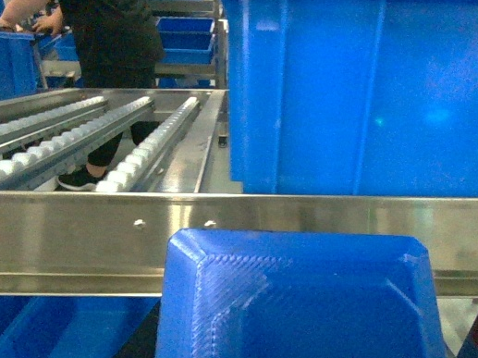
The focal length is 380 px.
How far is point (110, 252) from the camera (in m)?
0.315
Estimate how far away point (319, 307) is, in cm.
6.2
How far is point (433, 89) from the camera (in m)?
0.272
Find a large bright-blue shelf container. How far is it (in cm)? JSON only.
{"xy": [287, 327], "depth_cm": 6.2}
